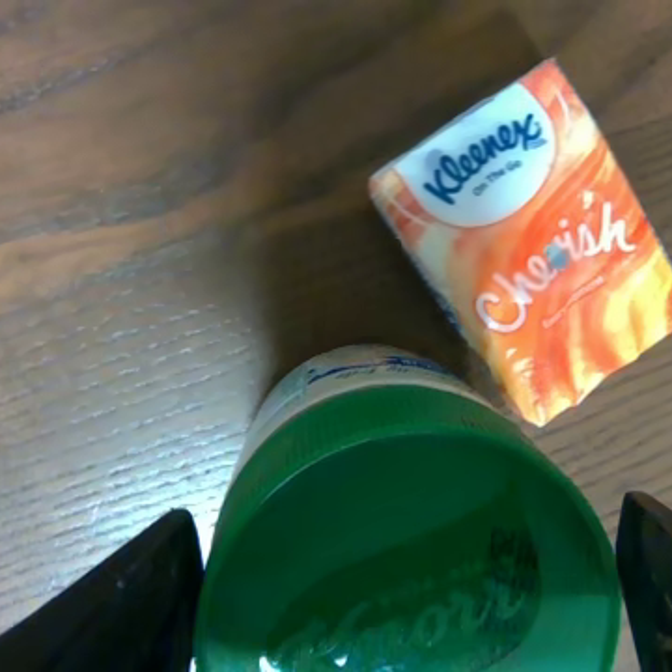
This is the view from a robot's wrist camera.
To line the orange Kleenex tissue pack up with the gripper, the robot's other arm would have to move it in this image to the left.
For the orange Kleenex tissue pack to get to the round green-lidded jar, it must be dragged across the image to the left.
Judged by distance to the camera, the orange Kleenex tissue pack versus the round green-lidded jar is farther.
the on-screen vertical direction for getting the round green-lidded jar to the orange Kleenex tissue pack is up
